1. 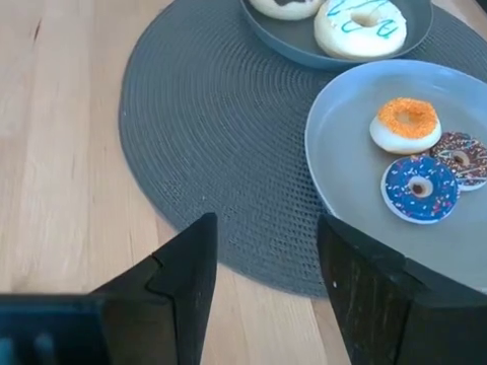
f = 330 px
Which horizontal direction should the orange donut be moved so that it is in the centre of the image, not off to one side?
Left.
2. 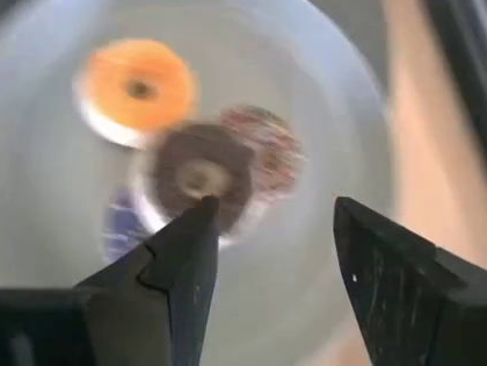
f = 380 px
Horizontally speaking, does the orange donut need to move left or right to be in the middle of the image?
Right.
